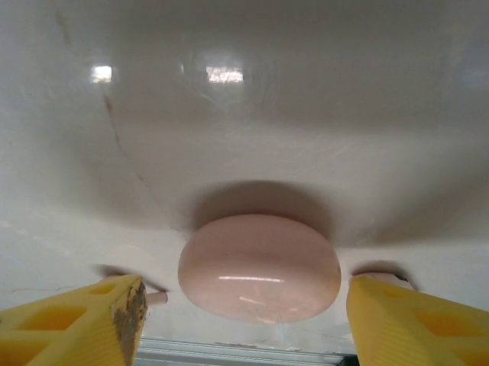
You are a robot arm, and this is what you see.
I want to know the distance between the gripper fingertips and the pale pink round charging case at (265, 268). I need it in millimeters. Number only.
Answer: 23
